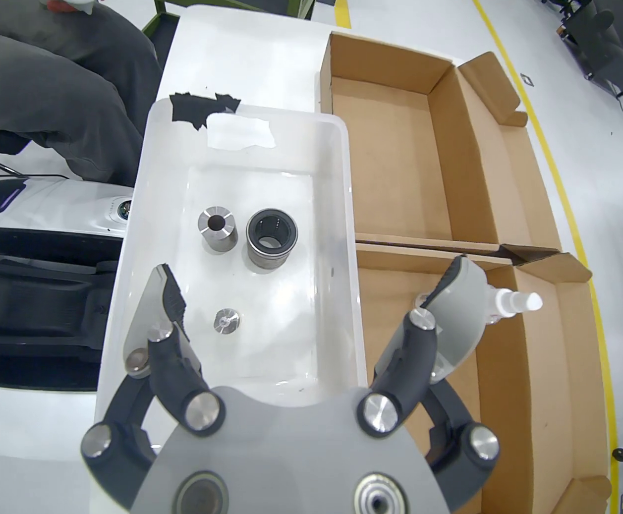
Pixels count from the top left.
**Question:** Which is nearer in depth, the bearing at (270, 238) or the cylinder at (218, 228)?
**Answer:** The cylinder

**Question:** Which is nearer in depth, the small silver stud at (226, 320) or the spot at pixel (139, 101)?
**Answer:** The small silver stud at (226, 320)

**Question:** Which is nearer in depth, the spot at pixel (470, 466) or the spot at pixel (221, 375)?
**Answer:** The spot at pixel (470, 466)

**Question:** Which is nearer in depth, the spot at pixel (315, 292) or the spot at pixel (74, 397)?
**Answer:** The spot at pixel (315, 292)

